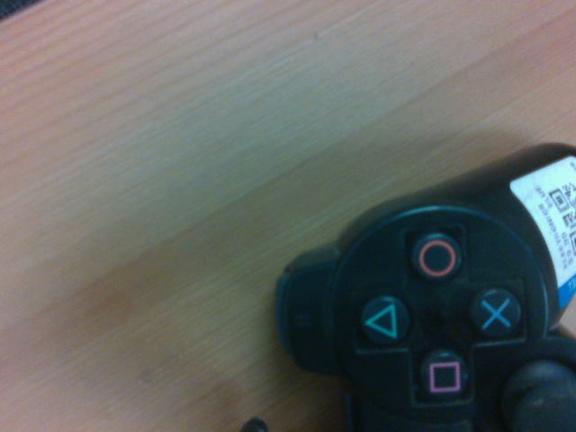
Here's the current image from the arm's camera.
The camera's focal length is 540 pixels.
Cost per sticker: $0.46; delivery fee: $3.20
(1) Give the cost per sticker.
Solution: $0.46 per sticker
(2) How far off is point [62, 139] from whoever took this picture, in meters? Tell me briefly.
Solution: 0.22 meters, roughly.
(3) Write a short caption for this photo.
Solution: Black game controller on a wooden surface
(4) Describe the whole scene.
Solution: A black game controller lies on a light wooden surface, partly cut off at the lower right of the photo. Its circle, triangle, square and cross buttons are visible, and there is a white and blue sticker with a printed code on its grip. The rest of the wooden surface is mostly bare.
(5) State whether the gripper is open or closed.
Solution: The gripper can't be clearly seen in this photo, so it isn't possible to tell.
